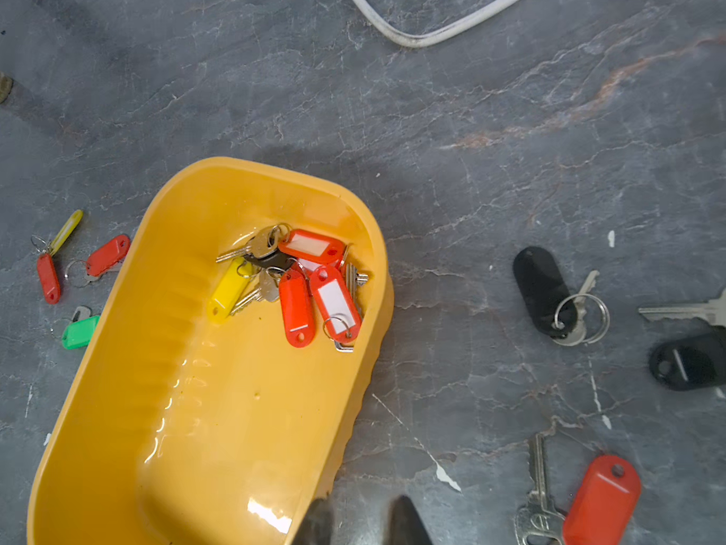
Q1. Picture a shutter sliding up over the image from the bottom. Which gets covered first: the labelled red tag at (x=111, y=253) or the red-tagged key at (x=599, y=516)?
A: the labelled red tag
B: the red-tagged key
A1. B

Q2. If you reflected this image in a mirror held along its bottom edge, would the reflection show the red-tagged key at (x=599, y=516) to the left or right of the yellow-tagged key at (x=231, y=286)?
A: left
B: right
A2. B

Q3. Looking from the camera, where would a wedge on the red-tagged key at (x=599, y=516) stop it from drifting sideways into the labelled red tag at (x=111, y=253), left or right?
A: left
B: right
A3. A

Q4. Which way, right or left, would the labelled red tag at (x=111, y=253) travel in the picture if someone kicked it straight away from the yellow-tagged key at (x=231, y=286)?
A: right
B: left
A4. B

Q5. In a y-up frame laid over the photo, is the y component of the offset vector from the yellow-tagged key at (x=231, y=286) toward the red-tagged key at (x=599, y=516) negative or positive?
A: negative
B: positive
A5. A

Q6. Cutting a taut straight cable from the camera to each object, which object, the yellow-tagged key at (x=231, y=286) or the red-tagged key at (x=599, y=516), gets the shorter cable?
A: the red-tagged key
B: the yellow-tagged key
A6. A

